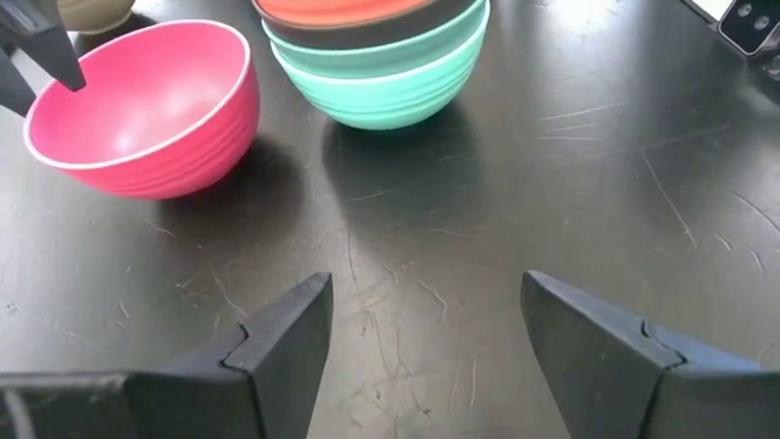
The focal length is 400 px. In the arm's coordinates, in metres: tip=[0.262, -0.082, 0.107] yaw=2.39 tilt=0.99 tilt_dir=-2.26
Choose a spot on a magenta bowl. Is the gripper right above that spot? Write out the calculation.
Magenta bowl: at (139, 110)
Going straight down, the gripper lands at: (436, 392)
Error right in the image ≈ -0.206 m
Error up in the image ≈ 0.191 m
Image right, in the arm's axes = (cos(yaw), sin(yaw)) = (cos(2.39), sin(2.39)) = (-0.731, 0.683)
Image up, in the arm's axes = (-sin(yaw), cos(yaw)) = (-0.683, -0.731)
Move = error right × image right + error up × image up = -0.206 × (-0.731, 0.683) + 0.191 × (-0.683, -0.731) = (0.020, -0.280) m
New position = tip + move = (0.262, -0.082) + (0.020, -0.280) = (0.282, -0.362) m
Length of the move = √(0.020² + (-0.280)²) = 0.281 m
Lined up (within 0.02 m)? 0.281 ≥ 0.02, so no
